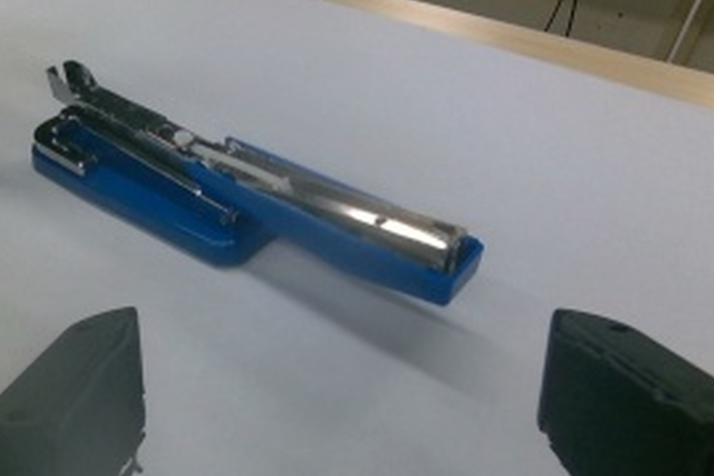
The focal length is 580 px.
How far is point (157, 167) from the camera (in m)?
0.238
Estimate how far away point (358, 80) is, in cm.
33.6
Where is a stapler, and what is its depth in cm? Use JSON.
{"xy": [218, 197], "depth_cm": 22.3}
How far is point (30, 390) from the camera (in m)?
0.072
